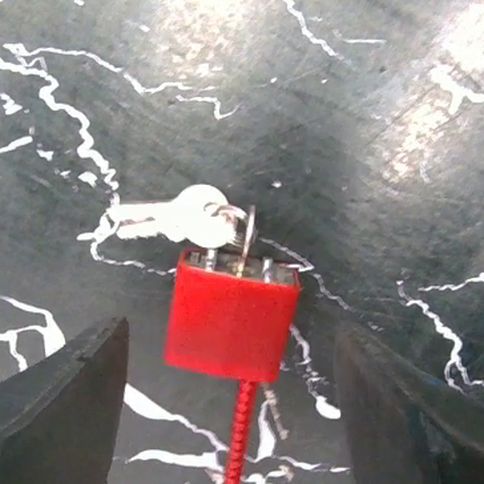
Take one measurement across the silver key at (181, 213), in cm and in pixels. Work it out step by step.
Physical size: about 3.9 cm
Endpoints: (110, 205), (241, 220)
Apparent size = sqrt((241 - 110)^2 + (220 - 205)^2) = 132 px
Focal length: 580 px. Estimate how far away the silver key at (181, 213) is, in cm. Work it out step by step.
Distance = focal length * physical size / apparent size = 580 * 3.9 / 132 = 17.1 cm
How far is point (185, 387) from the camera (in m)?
0.18
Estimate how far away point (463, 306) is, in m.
0.17
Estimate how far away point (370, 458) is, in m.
0.11
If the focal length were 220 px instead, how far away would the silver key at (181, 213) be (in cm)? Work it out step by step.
Distance = focal length * physical size / apparent size = 220 * 3.9 / 132 = 6.5 cm
